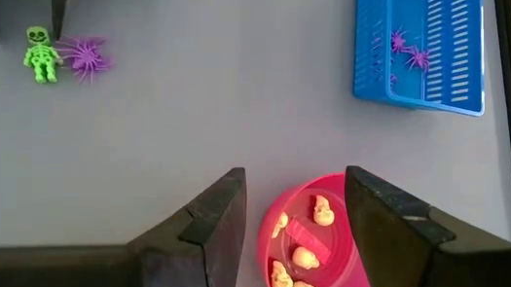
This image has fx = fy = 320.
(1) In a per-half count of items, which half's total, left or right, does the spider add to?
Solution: left
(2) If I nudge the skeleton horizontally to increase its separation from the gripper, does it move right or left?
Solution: left
